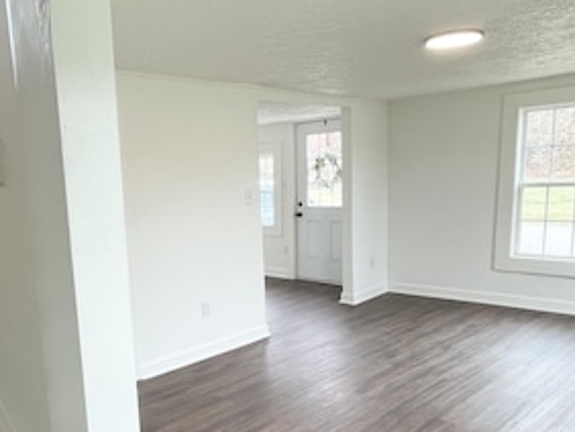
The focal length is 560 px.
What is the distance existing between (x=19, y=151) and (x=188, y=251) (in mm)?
2931

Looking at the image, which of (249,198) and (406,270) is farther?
(406,270)

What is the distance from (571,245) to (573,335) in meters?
0.98

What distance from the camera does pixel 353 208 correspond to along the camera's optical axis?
5.88m

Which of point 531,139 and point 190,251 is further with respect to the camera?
point 531,139

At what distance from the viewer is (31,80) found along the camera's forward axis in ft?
3.39

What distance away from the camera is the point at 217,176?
14.1 feet

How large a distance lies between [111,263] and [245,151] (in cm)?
356

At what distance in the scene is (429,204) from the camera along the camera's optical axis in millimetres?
6155

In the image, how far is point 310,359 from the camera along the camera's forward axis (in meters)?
4.18

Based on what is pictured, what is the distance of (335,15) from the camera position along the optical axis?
9.16 ft

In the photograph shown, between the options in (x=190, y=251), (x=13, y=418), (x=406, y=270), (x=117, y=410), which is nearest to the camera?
(x=117, y=410)

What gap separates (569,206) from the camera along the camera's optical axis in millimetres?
5453

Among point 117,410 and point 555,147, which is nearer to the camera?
point 117,410

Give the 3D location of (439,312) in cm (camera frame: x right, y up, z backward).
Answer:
(140, -96, -554)

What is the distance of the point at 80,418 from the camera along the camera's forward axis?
1038mm

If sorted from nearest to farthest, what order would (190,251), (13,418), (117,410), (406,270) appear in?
1. (117,410)
2. (13,418)
3. (190,251)
4. (406,270)

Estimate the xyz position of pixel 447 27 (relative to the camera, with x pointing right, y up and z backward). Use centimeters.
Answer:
(79, 95, -319)

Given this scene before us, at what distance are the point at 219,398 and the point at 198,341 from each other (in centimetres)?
82

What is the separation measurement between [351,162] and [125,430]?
495 centimetres

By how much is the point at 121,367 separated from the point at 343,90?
452cm

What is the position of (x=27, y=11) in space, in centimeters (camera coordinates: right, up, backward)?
(-49, 38, -101)

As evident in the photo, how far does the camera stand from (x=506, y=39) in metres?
3.62
